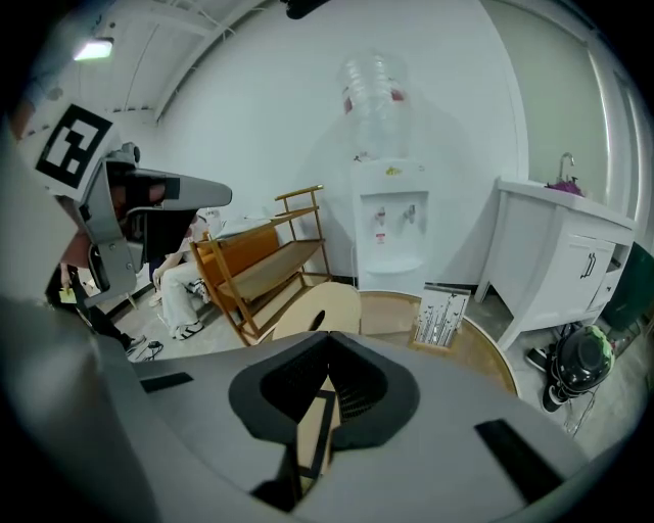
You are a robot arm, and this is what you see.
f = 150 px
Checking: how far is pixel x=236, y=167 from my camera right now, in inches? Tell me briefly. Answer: The depth of pixel x=236, y=167 is 46 inches.
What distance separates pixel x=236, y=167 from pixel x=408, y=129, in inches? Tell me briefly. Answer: Measured in 3D, the distance from pixel x=236, y=167 to pixel x=408, y=129 is 55 inches.
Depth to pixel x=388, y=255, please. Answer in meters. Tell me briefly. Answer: Pixel x=388, y=255 lies at roughly 0.60 meters from the camera.
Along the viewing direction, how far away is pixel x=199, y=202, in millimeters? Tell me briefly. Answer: From the lens, pixel x=199, y=202 is about 108 millimeters away.
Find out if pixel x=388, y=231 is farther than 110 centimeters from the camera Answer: No.
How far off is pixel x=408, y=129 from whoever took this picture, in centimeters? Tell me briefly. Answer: In this image, the depth of pixel x=408, y=129 is roughly 43 centimeters.
